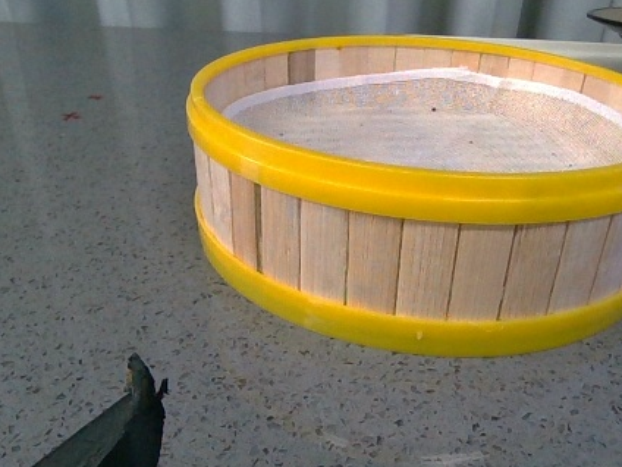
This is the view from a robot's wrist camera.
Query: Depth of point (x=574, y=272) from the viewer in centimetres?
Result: 19 centimetres
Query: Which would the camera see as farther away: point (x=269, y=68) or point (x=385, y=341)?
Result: point (x=269, y=68)
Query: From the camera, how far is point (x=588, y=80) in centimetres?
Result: 31 centimetres
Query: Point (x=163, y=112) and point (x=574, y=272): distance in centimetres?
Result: 33 centimetres
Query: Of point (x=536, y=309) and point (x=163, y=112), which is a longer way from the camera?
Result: point (x=163, y=112)
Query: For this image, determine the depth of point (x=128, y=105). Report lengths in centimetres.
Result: 45 centimetres
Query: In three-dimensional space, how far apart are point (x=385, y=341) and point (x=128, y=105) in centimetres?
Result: 32 centimetres
